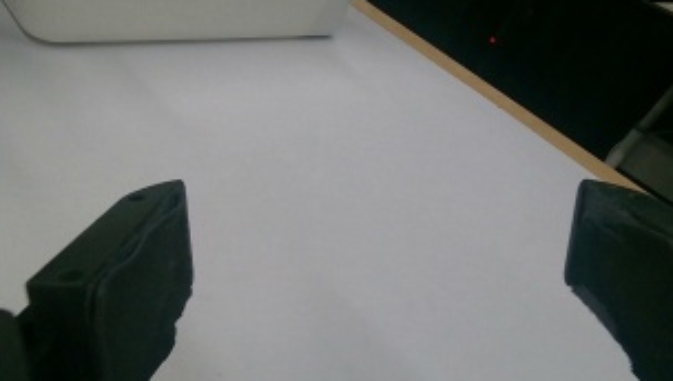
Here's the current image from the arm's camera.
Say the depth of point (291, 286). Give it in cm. approx. 21.7 cm
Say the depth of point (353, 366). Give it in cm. approx. 19.7 cm
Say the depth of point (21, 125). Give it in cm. approx. 23.6 cm
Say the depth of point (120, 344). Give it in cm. approx. 6.8 cm
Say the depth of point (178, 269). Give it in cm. approx. 8.8 cm
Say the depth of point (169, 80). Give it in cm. approx. 30.8 cm
